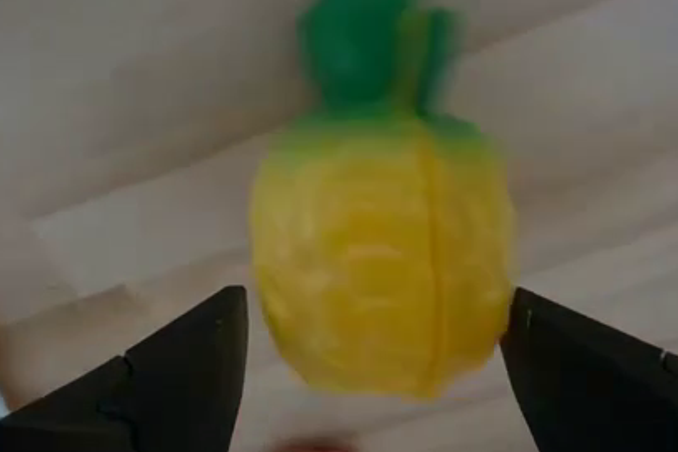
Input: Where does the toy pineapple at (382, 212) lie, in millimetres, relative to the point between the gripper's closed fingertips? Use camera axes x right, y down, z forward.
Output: (-1, -21, -27)
